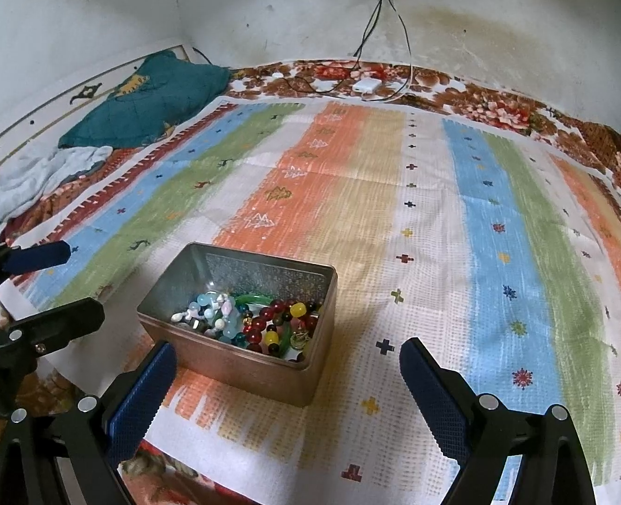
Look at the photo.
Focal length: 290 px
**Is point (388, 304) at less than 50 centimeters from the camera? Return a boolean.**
true

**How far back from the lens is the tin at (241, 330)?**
About 23.7 centimeters from the camera.

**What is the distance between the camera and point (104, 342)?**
It's about 23.4 centimeters away.

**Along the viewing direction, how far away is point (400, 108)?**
Its depth is about 71.1 centimeters.

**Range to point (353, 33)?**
I'd estimate 85.0 centimeters.

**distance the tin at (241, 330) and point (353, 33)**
It comes to 111.7 centimeters.

